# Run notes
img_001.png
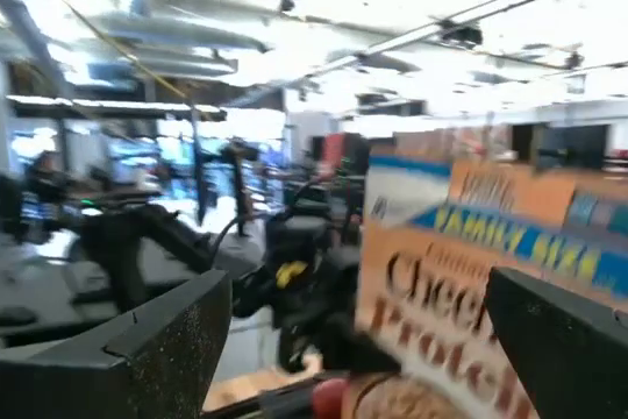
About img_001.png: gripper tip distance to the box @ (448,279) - 19.3 centimeters
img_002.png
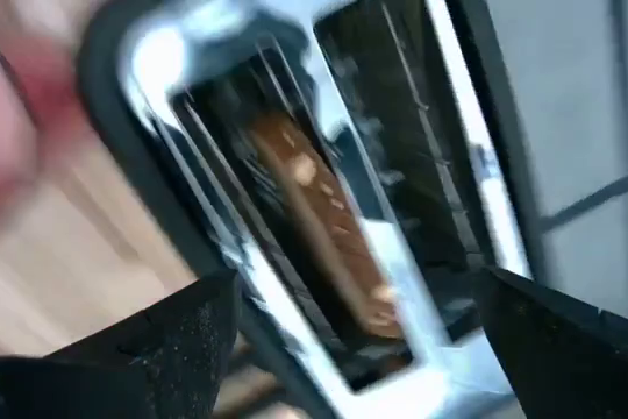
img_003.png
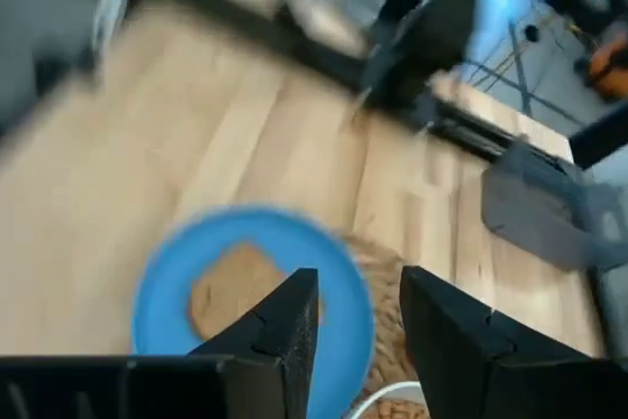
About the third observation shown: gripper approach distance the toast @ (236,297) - 16.7 centimeters
